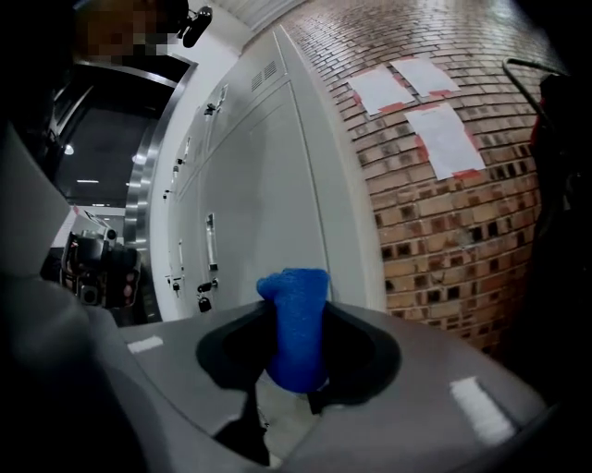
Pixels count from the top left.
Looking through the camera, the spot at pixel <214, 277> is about 9.4 inches away.
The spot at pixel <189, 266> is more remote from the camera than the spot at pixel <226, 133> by 4.2 inches.
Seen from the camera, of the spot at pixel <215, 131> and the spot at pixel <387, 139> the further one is the spot at pixel <387, 139>.
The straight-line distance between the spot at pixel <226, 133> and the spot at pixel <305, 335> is 13.8 inches.
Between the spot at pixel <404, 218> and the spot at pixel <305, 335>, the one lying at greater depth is the spot at pixel <404, 218>.
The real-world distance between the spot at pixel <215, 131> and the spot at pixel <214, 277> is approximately 13.6 inches.
